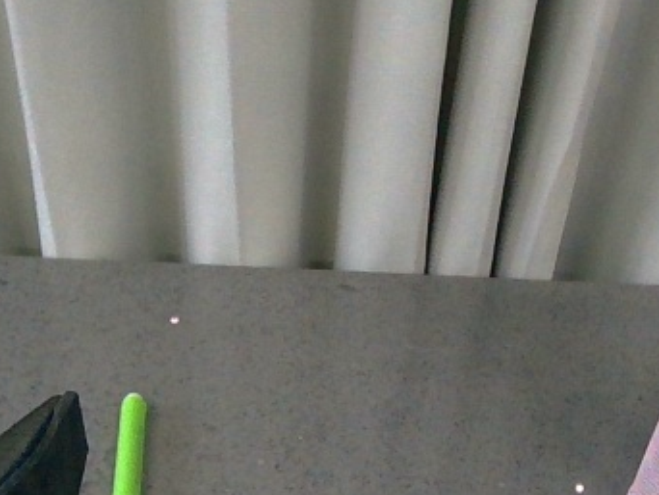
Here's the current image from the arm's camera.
What distance separates the surface at (615, 216) from the camera? In cm, please. -> Around 68.8 cm
How long would a straight line from the surface at (615, 216) to the surface at (274, 149) be? In cm, please. -> Around 31.1 cm
Which of the two, the surface at (274, 149) or the surface at (120, 494), is further from the camera? -> The surface at (274, 149)
What's the distance to the surface at (180, 79) from the camera position? In cm, please. -> Around 61.3 cm
Tell me the distance between the surface at (120, 494) and the surface at (469, 463). In cm, please. -> Around 21.1 cm
